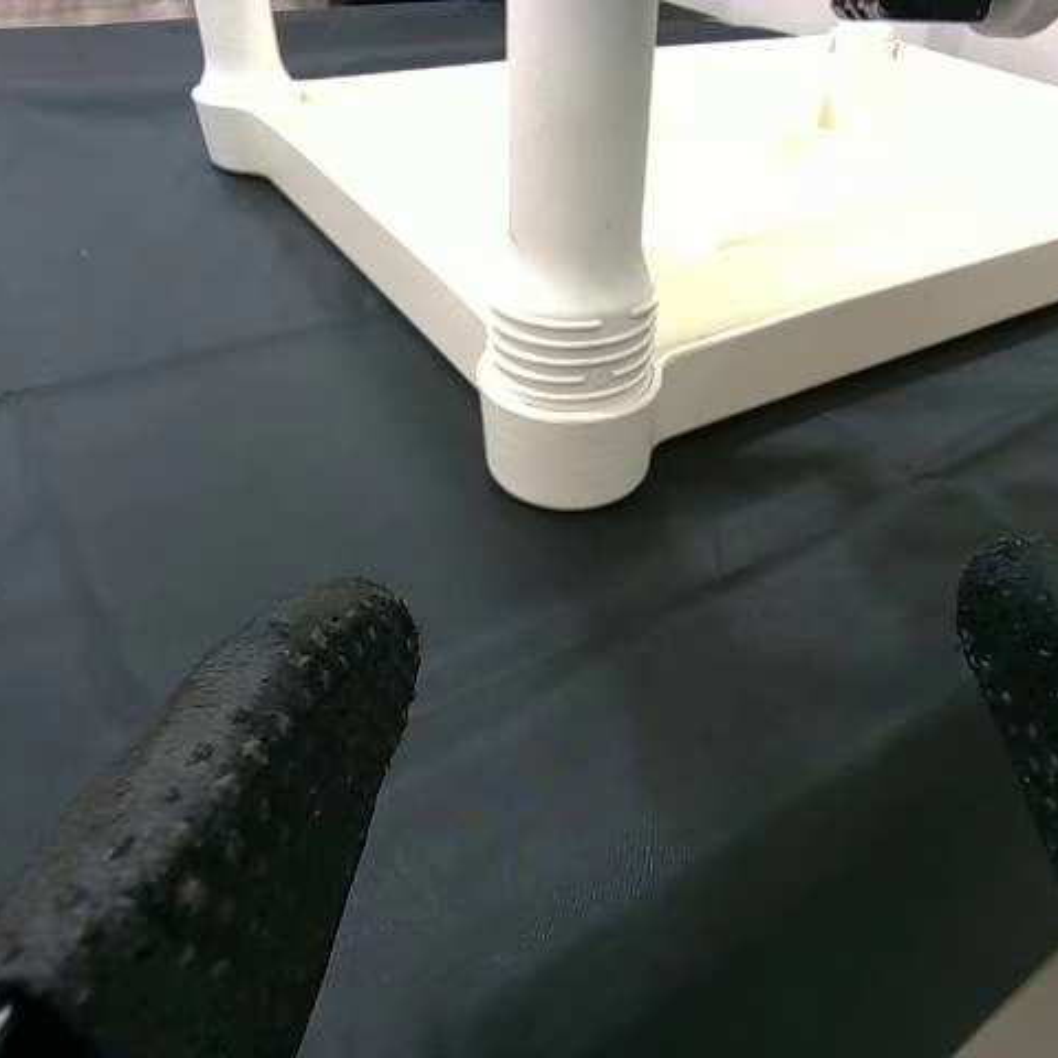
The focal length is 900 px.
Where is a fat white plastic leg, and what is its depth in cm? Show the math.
Position in the image: (243, 71)
Opposite edges: (199, 85), (289, 85)
Apparent size = 289 − 199 = 90 px
Actual size ≈ 4.3 cm
Depth = focal length × actual size / apparent size = 900 × 4.3 / 90 = 43.0 cm
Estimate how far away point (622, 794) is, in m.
0.189
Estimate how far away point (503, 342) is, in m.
0.235
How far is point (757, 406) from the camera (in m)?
0.310
